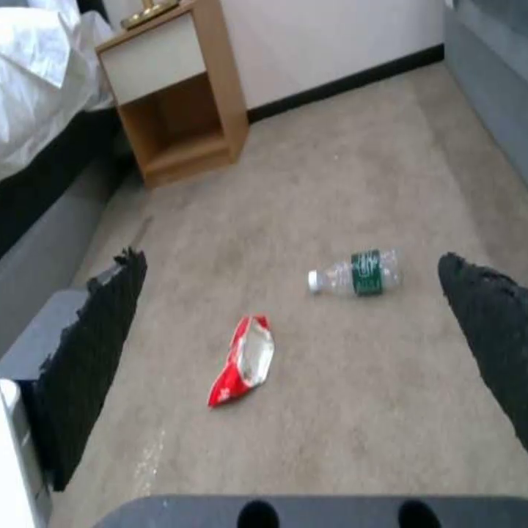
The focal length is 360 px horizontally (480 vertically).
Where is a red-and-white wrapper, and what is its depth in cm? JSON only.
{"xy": [251, 349], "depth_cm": 66.2}
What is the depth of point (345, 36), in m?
1.401
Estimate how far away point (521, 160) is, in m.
0.751
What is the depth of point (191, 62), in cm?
122.1
